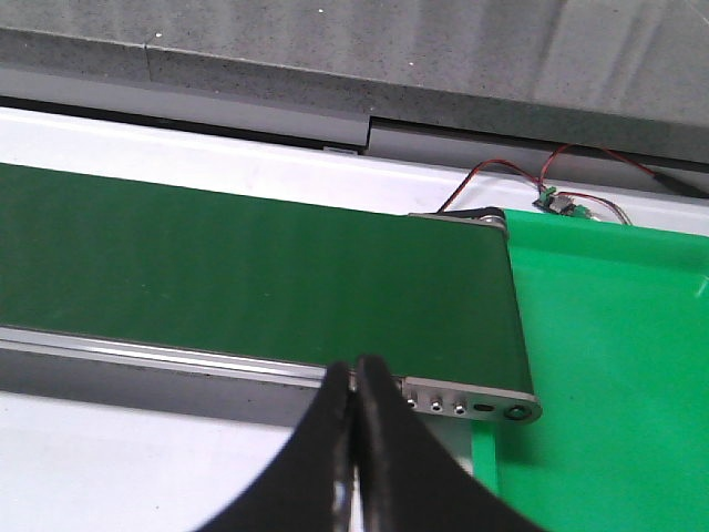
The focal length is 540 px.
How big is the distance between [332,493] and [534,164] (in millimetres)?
561

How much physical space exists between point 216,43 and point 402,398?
52.9 cm

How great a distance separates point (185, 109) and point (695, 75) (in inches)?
21.78

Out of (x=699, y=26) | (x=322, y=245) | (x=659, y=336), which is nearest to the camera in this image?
(x=322, y=245)

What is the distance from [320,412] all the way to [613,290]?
445mm

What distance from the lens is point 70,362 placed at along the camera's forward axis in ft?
1.096

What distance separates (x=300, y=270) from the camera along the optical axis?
364 millimetres

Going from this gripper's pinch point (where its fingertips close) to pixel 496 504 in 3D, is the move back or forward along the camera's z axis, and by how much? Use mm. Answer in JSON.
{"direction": "back", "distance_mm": 52}

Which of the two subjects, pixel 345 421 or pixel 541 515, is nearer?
pixel 345 421

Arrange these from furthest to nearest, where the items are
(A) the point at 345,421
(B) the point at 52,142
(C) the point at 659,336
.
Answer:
(B) the point at 52,142 → (C) the point at 659,336 → (A) the point at 345,421

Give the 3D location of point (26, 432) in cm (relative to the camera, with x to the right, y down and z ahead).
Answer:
(-19.7, 10.9, 33.4)

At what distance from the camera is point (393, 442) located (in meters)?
0.080

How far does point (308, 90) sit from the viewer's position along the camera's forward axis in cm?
53.3

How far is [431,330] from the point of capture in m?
0.338

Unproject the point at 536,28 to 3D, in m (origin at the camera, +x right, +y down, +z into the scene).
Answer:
(0.228, -0.275, 0.674)

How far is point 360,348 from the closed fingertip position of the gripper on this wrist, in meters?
0.209

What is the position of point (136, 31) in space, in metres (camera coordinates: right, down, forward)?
(-0.214, -0.221, 0.549)

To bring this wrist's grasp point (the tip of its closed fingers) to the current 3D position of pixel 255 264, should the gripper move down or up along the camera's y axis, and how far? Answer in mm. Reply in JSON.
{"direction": "up", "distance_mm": 24}

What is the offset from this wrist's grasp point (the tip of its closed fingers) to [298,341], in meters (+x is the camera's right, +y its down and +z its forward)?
(-0.034, 0.021, 0.206)

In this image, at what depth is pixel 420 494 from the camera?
67 millimetres

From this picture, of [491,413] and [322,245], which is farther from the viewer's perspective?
[322,245]

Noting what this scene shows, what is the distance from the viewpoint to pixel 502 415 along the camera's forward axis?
0.314 m

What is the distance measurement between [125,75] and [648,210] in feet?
1.779

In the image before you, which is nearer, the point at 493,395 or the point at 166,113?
the point at 493,395

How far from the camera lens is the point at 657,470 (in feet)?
1.152

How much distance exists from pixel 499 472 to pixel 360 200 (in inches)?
11.06

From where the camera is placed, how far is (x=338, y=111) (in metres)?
0.555
